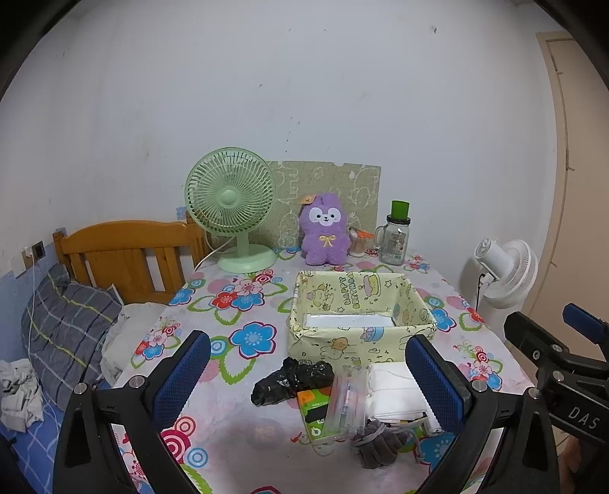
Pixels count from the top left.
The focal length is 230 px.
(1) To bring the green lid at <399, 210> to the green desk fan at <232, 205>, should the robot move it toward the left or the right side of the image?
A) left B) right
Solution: A)
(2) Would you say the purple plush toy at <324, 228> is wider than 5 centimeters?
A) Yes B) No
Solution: A)
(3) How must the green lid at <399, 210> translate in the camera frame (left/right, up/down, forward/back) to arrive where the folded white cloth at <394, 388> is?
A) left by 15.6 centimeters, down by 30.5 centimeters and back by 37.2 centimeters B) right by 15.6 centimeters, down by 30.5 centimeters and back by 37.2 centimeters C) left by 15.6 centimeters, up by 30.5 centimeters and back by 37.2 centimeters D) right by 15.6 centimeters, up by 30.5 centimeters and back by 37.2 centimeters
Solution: A)
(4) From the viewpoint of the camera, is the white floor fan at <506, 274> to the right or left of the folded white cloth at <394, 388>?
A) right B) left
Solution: A)
